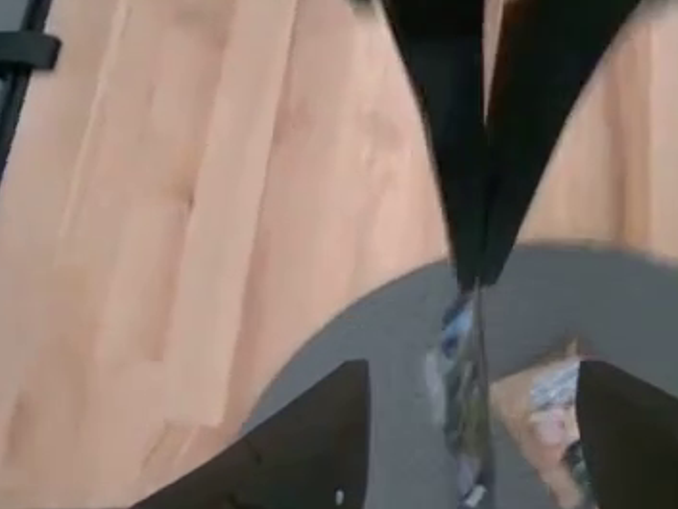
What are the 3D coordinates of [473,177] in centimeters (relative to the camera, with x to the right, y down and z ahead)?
(3.0, -1.7, 13.6)

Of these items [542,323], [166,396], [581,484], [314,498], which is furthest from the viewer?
[166,396]

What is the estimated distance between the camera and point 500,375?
322 millimetres

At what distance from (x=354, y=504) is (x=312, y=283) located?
0.939ft

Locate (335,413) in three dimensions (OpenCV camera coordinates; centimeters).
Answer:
(0.0, 2.1, 8.1)

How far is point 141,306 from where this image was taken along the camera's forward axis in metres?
0.40

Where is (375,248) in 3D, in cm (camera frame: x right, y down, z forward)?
(2.2, -0.3, 36.7)

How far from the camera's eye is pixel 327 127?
0.40 metres

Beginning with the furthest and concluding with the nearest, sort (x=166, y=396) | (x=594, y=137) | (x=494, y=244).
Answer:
(x=166, y=396)
(x=594, y=137)
(x=494, y=244)

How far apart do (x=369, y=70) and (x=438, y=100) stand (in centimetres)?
28.9

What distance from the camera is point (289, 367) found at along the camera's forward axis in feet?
1.18

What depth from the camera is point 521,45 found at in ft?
0.42

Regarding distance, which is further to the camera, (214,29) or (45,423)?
(214,29)

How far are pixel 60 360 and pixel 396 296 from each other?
215mm

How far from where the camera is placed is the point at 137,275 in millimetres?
409

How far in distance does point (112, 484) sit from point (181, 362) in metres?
0.08

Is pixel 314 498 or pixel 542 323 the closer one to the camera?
pixel 314 498

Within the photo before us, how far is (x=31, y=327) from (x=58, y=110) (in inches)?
6.10

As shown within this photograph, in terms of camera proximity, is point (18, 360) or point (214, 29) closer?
point (18, 360)

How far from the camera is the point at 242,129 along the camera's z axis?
41.9cm

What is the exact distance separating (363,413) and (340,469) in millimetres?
14

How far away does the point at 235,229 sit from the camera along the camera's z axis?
398 millimetres

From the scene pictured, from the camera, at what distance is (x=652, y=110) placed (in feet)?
1.12
